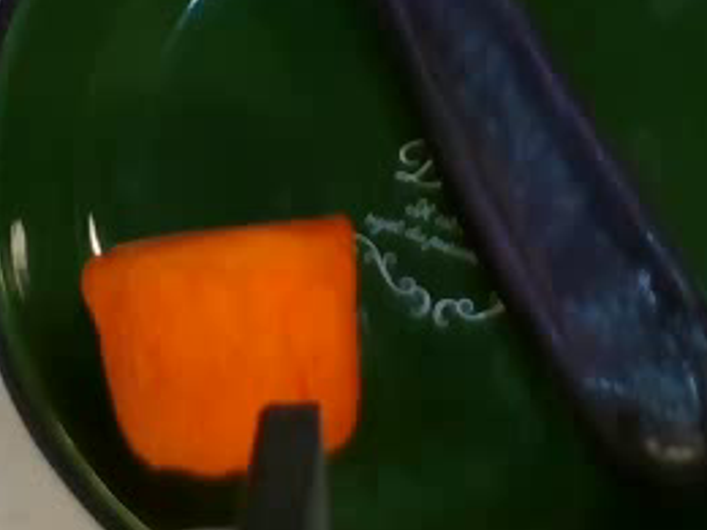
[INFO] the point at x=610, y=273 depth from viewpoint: 364 millimeters
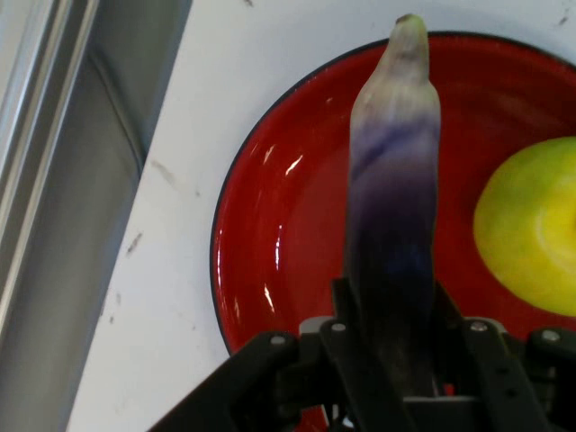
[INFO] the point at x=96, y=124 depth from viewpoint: 586 millimeters
